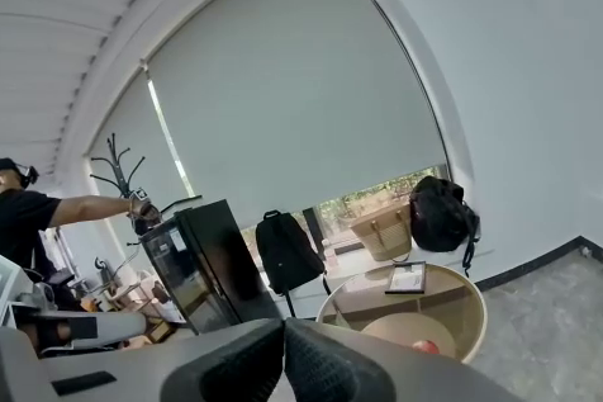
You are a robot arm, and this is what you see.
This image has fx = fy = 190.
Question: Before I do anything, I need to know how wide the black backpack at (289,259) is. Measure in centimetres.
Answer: 34.3 centimetres

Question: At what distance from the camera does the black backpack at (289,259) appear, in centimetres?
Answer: 123.4 centimetres

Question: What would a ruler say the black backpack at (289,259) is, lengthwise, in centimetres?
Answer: 48.6 centimetres

